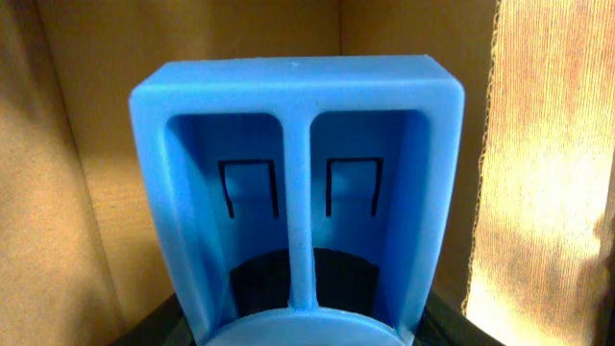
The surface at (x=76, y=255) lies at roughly 0.14 metres from the camera.
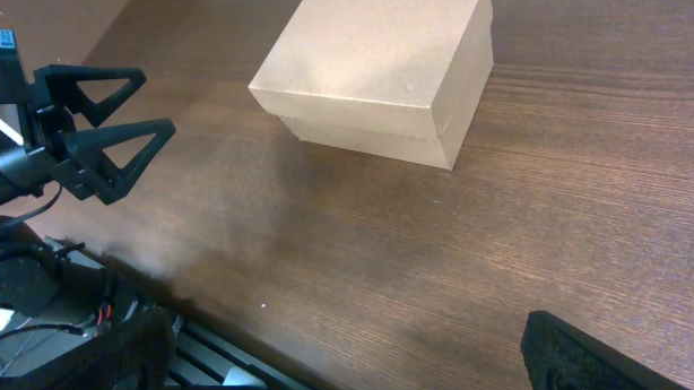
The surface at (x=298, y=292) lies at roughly 0.36 metres from the camera.
